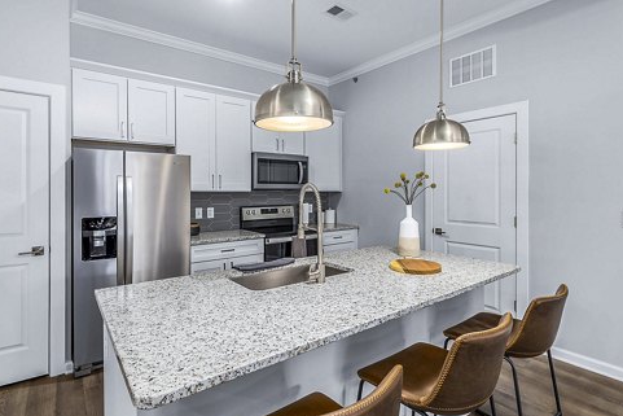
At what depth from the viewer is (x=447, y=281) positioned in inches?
68.8

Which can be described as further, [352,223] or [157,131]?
[352,223]

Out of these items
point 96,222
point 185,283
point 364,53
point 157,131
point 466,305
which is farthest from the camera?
point 364,53

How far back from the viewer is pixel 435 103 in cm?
359

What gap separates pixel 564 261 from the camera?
9.04 feet

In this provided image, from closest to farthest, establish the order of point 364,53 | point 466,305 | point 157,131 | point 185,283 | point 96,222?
point 185,283 → point 466,305 → point 96,222 → point 157,131 → point 364,53

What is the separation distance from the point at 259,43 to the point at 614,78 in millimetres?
3108

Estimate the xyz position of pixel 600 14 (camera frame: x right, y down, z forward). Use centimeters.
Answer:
(213, -142, 251)

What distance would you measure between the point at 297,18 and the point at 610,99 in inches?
102

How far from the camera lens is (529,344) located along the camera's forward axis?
158cm

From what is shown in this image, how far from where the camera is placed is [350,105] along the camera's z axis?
4.63m

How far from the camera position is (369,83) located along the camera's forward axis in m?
4.34

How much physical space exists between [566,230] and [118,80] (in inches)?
154

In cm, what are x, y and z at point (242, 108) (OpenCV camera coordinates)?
(-74, -108, 374)

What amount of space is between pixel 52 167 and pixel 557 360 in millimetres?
4146

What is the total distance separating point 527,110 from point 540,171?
0.53m

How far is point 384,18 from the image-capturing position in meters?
3.19

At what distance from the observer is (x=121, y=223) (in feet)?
8.80

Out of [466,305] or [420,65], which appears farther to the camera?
[420,65]

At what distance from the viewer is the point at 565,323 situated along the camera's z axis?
278 centimetres

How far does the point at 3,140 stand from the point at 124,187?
802 millimetres

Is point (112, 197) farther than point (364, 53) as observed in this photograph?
No

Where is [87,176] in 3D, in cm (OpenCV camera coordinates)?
(-165, -23, 257)
